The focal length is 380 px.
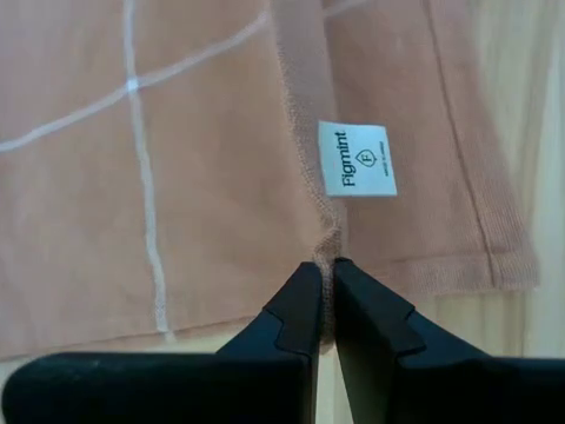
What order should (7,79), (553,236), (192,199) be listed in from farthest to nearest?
1. (7,79)
2. (192,199)
3. (553,236)

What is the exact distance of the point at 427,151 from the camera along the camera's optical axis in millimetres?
163

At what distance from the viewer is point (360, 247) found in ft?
0.534

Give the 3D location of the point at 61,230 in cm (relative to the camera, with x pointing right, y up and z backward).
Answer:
(-14.2, -1.2, -24.3)

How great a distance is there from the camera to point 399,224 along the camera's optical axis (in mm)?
161

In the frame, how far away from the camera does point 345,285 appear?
0.289 feet

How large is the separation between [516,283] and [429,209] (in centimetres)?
4.3

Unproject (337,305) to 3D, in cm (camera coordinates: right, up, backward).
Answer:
(1.3, -2.3, -9.3)

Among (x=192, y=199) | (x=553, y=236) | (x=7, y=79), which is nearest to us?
(x=553, y=236)

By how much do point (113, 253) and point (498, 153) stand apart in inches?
8.05

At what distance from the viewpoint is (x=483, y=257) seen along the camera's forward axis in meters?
0.151

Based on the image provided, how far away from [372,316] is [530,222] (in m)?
0.115

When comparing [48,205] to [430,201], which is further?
[48,205]

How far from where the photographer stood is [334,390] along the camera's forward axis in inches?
6.84

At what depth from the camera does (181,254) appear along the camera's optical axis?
200mm

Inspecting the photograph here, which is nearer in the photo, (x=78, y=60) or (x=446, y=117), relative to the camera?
(x=446, y=117)

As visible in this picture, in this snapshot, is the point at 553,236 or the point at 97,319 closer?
the point at 553,236

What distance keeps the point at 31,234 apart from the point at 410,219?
0.244 metres

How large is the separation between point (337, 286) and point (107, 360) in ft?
0.213

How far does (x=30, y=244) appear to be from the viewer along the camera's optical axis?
25.6 cm

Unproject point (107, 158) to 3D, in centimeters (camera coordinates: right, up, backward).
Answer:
(-10.6, 3.2, -22.9)

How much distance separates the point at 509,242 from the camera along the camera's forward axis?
0.150m

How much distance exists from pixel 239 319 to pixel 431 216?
100 mm
